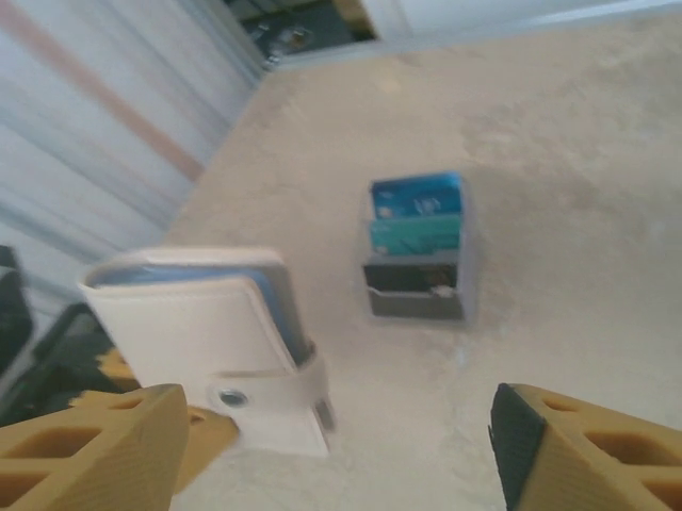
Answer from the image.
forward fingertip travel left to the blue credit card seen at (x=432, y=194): 29.2 centimetres
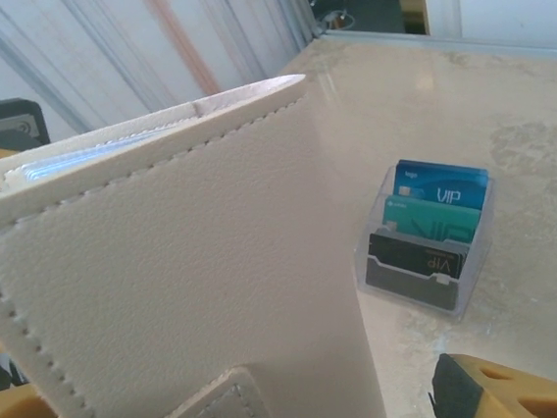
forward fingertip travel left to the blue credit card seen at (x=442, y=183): 27.8 centimetres
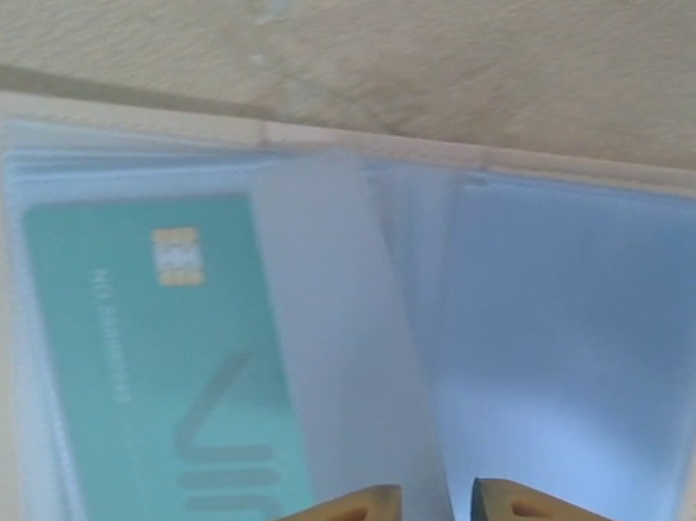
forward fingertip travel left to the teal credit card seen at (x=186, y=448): 2.4 centimetres
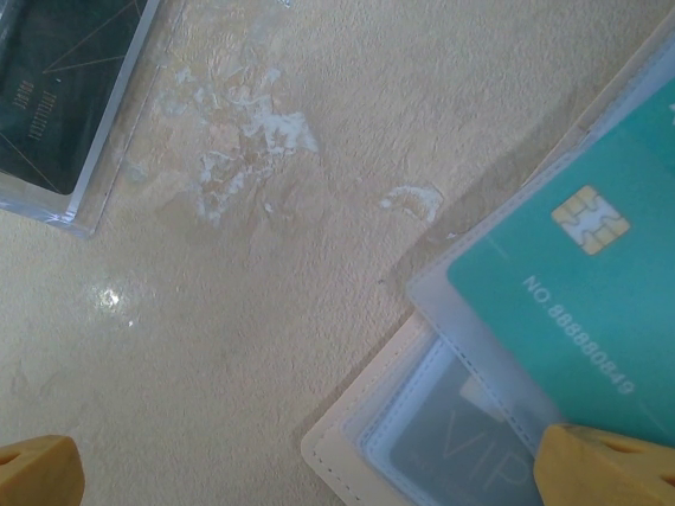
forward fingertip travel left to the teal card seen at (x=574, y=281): 1.4 centimetres
